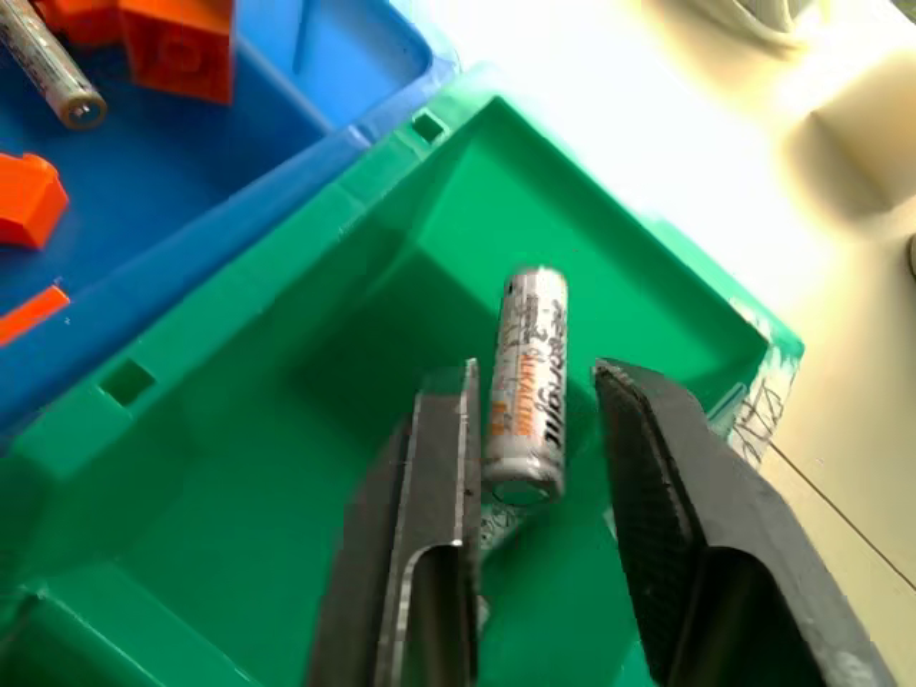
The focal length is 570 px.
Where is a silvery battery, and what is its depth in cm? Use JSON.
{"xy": [525, 442], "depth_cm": 9.6}
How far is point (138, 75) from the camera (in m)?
0.187
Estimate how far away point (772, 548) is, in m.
0.057
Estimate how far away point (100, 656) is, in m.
0.098
